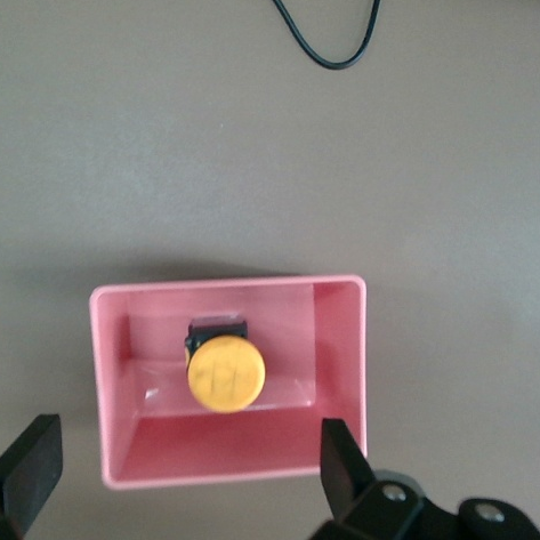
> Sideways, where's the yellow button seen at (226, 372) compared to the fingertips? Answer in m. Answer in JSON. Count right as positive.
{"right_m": 0.012}
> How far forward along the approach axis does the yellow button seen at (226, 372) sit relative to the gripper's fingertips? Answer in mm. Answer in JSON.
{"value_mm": 58}
